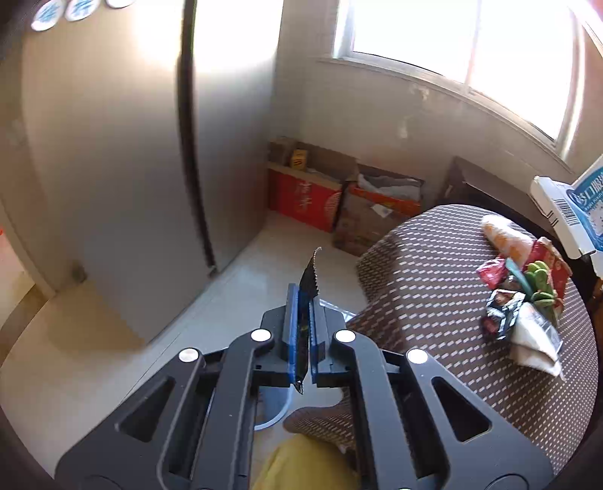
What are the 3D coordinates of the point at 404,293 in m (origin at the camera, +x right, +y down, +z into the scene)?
(0.106, 0.060, 0.225)

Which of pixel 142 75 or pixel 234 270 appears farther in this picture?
pixel 234 270

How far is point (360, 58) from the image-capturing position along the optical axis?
1.072 m

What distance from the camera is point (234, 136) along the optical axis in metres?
0.798

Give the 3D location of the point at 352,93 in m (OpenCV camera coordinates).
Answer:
(0.273, -0.785, 1.102)

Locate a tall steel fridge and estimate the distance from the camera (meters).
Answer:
[112, 169], 0.397 meters

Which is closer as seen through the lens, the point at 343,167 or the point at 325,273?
the point at 325,273

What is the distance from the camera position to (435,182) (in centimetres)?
117.4

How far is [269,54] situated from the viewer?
726 millimetres

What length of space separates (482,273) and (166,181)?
75.9 centimetres

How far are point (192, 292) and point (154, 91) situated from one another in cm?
78.4

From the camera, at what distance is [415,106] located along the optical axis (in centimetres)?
100.1

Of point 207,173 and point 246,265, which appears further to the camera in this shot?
point 246,265

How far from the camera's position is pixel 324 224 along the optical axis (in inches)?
54.91

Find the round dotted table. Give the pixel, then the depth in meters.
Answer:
(433,286), 0.236 meters

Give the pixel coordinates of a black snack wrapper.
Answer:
[309, 270]

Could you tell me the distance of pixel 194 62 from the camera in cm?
45.9

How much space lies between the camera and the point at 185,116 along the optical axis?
55.3 cm

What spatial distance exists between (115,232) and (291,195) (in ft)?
3.354

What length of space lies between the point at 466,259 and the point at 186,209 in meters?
0.777
